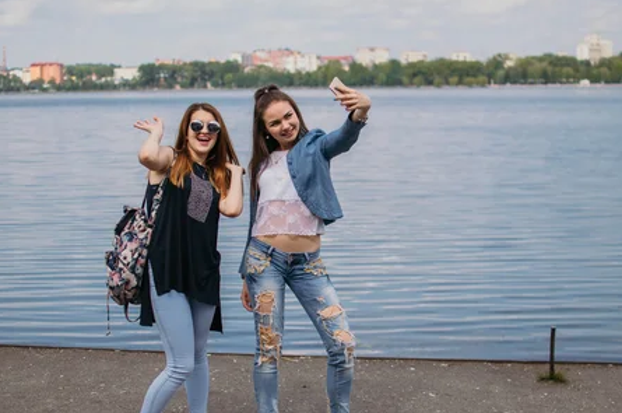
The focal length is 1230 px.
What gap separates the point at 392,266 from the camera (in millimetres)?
16217

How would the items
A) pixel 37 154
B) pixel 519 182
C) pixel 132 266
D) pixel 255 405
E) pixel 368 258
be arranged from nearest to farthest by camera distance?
pixel 132 266 < pixel 255 405 < pixel 368 258 < pixel 519 182 < pixel 37 154

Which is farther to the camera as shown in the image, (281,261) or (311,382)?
(311,382)

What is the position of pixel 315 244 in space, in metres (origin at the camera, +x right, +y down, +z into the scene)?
(0.02, 0.18, 5.96)

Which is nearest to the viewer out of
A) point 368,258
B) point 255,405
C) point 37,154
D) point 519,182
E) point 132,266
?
point 132,266

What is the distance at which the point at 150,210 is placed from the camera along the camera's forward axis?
5.83 meters

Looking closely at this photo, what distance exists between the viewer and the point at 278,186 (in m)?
5.93

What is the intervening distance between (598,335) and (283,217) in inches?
263

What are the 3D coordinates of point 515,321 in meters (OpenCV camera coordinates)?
(2.05, 1.15, 12.40)

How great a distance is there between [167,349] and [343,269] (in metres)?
10.0

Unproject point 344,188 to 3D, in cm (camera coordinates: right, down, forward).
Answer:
(85, -46, 3122)

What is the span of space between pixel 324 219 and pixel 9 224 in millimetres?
17157

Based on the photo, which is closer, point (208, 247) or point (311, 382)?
point (208, 247)

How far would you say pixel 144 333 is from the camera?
11100 millimetres

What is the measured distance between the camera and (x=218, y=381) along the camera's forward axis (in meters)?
7.56

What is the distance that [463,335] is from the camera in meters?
11.5

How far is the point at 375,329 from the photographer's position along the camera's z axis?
1169 cm

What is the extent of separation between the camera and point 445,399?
7080mm

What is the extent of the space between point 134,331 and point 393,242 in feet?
27.4

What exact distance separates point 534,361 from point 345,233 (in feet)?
40.9

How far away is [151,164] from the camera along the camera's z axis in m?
5.68

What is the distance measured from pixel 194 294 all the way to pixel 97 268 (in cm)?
1067

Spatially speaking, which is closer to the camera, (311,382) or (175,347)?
(175,347)
